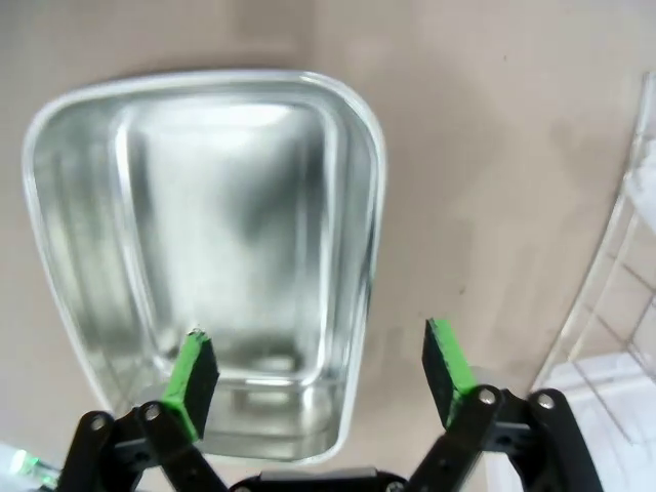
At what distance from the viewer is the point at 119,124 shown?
150 millimetres

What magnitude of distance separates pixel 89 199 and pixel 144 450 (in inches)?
5.43

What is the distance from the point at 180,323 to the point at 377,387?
13.1cm

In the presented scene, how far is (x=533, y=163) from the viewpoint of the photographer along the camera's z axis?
164 millimetres

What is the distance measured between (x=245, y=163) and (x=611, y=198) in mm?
203

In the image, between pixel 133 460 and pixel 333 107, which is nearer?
pixel 133 460

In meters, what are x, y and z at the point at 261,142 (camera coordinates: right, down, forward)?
(-0.029, -0.049, 0.159)

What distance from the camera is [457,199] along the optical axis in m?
0.17

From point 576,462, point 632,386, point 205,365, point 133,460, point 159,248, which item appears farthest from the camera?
point 632,386

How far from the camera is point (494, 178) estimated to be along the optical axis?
16.8 centimetres

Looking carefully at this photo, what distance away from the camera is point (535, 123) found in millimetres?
155

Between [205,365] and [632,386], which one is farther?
[632,386]

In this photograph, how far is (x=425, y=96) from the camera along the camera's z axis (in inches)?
5.93

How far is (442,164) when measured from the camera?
0.542 ft

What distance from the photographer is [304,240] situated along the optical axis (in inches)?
7.17

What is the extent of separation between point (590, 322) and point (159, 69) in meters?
0.30

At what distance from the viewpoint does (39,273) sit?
189 millimetres

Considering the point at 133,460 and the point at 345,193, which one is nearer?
the point at 133,460

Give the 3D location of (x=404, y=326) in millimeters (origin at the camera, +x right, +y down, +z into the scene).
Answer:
(44, 41, 210)

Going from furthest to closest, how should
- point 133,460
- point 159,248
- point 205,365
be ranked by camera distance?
point 159,248
point 205,365
point 133,460

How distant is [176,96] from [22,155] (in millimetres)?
106

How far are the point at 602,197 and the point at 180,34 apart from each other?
233 millimetres

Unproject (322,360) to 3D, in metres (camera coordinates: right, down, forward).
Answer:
(-0.003, 0.064, 0.220)
